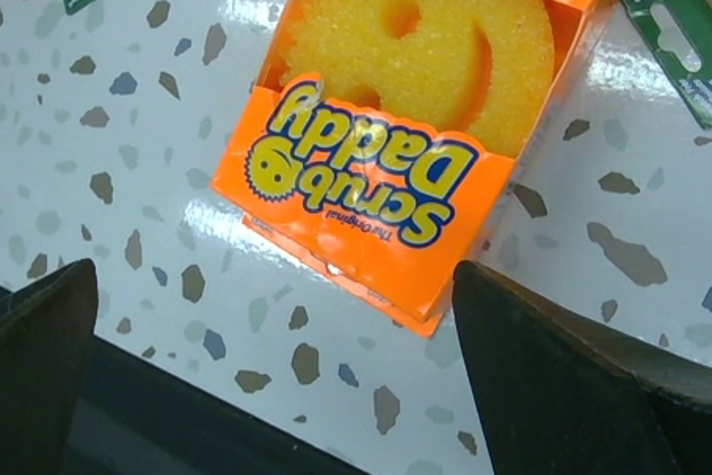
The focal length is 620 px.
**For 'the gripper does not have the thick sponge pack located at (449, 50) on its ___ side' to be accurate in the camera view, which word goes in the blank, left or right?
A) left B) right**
A

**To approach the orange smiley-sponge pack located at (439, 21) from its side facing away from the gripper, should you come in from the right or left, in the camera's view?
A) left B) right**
B

